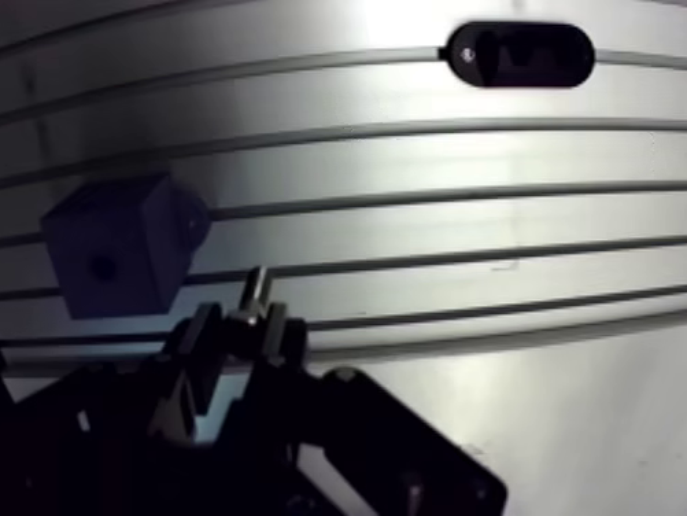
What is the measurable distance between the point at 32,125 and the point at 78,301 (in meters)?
0.140

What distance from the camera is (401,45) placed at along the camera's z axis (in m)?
0.321

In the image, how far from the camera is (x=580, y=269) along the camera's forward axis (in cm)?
39.5

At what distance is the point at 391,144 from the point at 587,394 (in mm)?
296

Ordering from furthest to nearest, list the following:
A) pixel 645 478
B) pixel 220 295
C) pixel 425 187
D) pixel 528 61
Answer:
pixel 645 478 → pixel 220 295 → pixel 425 187 → pixel 528 61

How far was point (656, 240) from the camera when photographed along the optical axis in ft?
1.278

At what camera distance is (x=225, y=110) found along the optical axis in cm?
33.8

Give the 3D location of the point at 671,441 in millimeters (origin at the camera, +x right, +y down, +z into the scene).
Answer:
(369, 203, 480)

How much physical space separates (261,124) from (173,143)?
6.3 centimetres

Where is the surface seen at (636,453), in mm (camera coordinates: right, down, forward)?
(324, 213, 484)

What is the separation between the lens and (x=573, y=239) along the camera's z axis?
38.4 cm

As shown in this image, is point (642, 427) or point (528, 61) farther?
point (642, 427)

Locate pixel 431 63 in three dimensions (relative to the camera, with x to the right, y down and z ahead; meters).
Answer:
(0.058, -0.128, 0.326)

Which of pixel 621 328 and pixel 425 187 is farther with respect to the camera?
pixel 621 328

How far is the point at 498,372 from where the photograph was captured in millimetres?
425

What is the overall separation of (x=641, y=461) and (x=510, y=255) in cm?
32.4

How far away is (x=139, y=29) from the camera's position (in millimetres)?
309

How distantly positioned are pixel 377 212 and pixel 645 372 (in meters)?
0.304

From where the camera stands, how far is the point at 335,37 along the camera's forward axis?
31.8 centimetres

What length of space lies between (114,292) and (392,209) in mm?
198

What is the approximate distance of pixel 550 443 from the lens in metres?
0.467

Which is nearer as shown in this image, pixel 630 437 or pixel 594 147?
pixel 594 147

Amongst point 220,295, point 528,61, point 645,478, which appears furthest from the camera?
point 645,478
